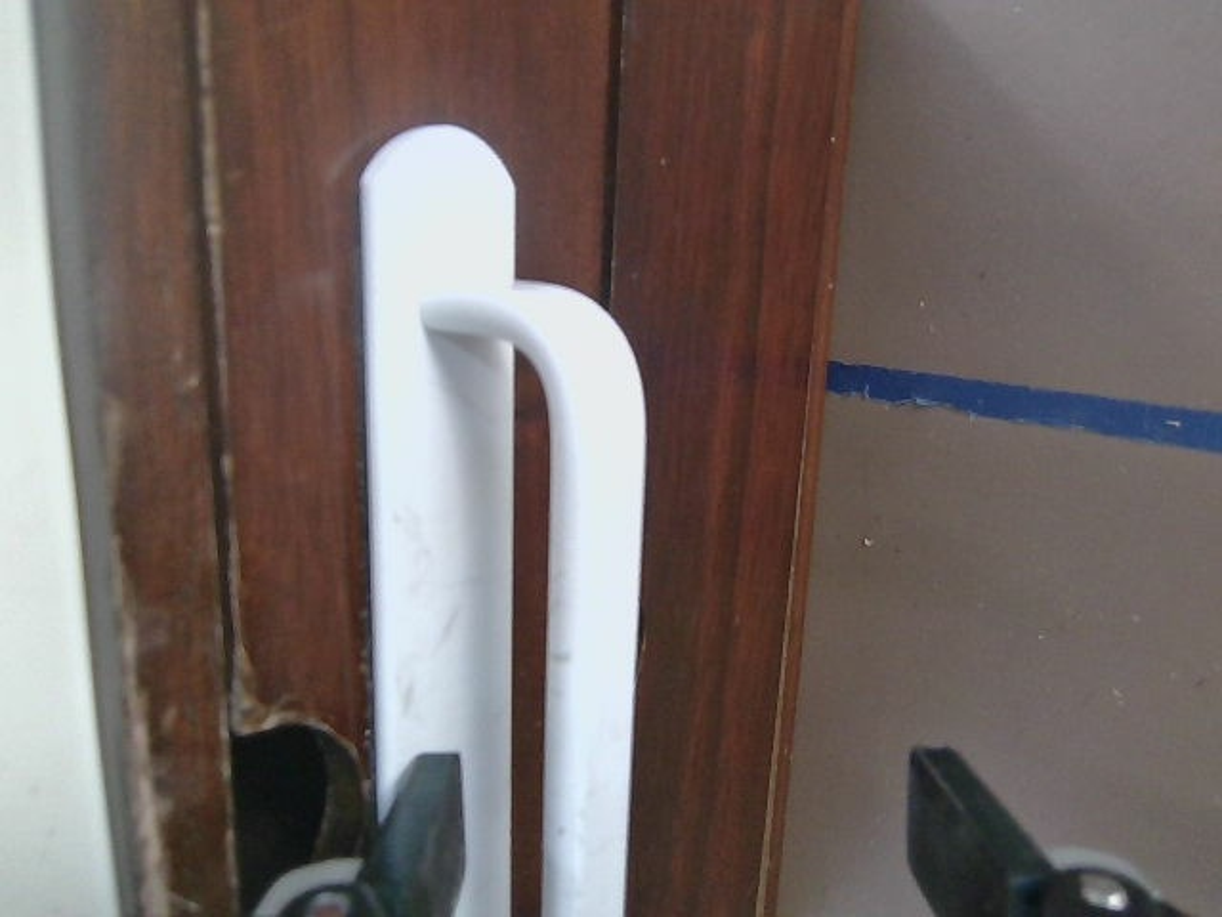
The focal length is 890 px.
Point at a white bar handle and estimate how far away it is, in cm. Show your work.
Position in the image: (443, 297)
Opposite edges: (371, 525), (640, 518)
Apparent size = sqrt((640 - 371)^2 + (525 - 518)^2) = 269 px
Real size: about 3.9 cm
Distance from the camera = focal length * real size / apparent size = 890 * 3.9 / 269 = 12.9 cm
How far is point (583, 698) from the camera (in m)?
0.12
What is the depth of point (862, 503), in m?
0.27
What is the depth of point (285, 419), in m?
0.12
